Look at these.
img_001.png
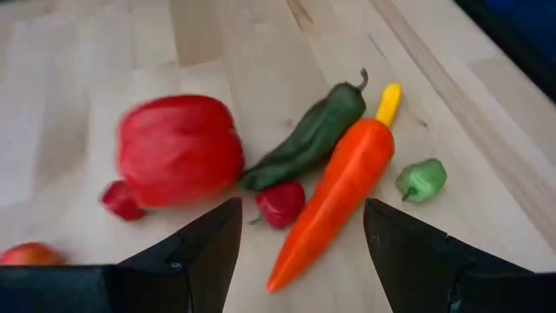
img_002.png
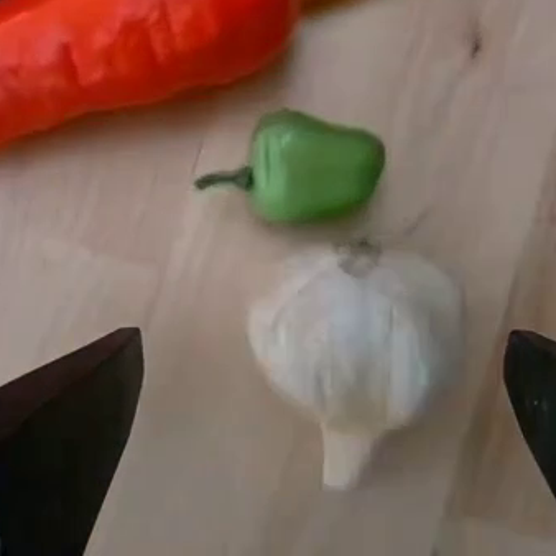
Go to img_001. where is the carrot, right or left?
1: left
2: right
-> 2
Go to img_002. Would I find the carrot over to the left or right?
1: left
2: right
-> 1
